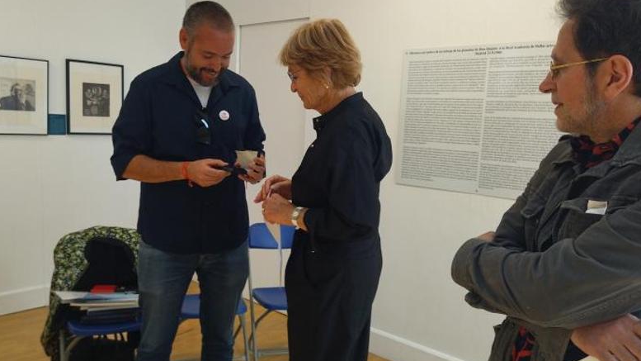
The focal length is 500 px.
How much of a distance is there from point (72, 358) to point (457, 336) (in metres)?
2.24

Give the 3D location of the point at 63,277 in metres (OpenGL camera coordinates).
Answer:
(-1.38, -0.52, -2.65)

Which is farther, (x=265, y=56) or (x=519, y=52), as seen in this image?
(x=265, y=56)

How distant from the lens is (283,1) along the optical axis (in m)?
3.97

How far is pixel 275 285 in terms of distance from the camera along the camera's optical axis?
14.0 feet

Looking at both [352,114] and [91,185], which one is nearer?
[352,114]

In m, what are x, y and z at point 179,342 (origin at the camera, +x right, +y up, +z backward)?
(-0.98, -1.13, -3.45)

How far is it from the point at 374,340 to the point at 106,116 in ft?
9.55

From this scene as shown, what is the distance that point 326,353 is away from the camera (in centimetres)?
167

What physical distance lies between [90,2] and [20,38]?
659 millimetres

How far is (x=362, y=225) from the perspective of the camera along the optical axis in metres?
1.61

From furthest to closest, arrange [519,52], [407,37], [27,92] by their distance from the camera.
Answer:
[27,92] > [407,37] > [519,52]

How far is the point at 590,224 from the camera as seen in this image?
35.9 inches

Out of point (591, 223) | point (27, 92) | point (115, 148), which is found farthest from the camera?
point (27, 92)

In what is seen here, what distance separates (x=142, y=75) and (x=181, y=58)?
0.18 meters

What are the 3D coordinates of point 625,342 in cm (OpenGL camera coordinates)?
(51, -27, -84)

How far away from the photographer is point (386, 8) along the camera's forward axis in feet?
10.7

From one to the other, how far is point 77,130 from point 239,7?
173 centimetres

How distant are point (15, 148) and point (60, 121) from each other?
0.40m

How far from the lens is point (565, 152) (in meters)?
1.11

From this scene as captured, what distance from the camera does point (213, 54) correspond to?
6.57 feet

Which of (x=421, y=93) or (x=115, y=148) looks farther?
(x=421, y=93)

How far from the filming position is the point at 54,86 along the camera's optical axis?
13.0ft
